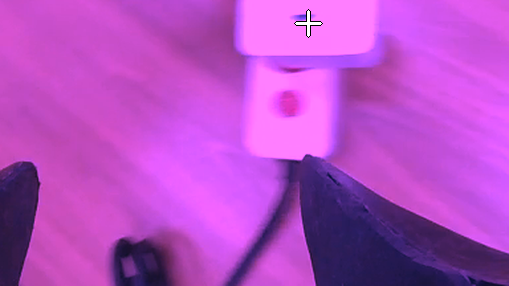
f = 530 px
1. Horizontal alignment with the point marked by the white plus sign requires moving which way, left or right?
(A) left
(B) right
B
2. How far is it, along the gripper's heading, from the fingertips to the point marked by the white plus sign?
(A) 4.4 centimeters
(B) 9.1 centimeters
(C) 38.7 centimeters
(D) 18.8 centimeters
B
